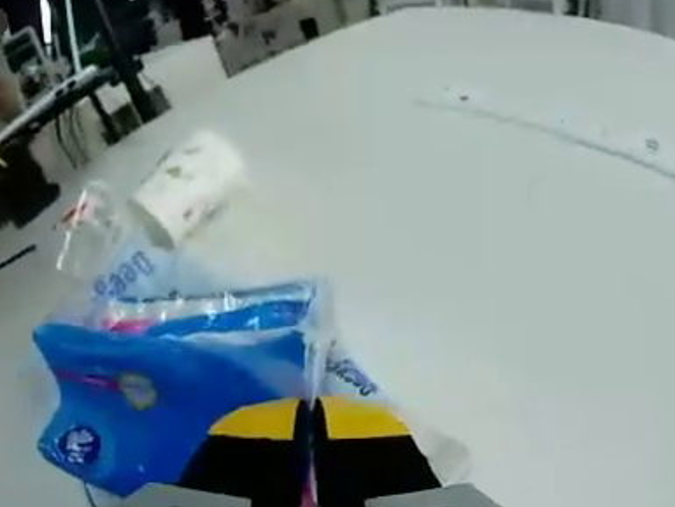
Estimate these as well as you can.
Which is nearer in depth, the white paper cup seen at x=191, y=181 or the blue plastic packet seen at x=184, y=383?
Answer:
The blue plastic packet, I think.
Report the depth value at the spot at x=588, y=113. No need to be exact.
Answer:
Close to 280 millimeters.
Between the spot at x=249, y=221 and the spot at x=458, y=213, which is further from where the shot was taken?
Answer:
The spot at x=249, y=221 is further.
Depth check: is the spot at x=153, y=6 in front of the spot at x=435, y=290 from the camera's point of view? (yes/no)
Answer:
No.
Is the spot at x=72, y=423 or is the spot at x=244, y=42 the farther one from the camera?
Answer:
Looks like the spot at x=244, y=42.
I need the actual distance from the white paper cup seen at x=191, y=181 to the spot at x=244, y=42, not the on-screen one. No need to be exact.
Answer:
About 4903 millimeters.
